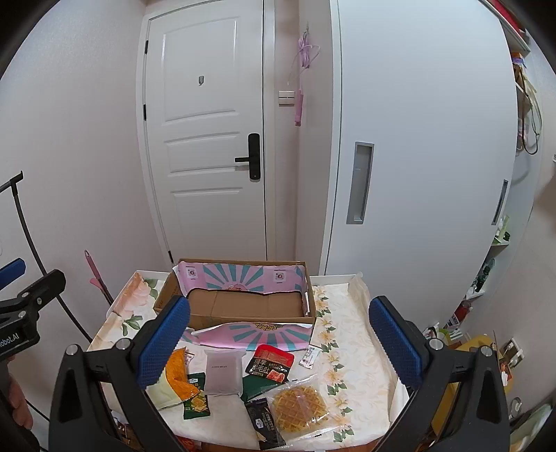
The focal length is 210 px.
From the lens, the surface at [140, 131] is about 1027 mm away.
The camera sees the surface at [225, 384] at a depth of 296 mm.
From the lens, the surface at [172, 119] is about 1031 mm away.
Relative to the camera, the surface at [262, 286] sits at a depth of 517 mm.
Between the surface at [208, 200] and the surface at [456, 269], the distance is 1385 mm.
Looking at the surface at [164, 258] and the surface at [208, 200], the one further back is the surface at [164, 258].
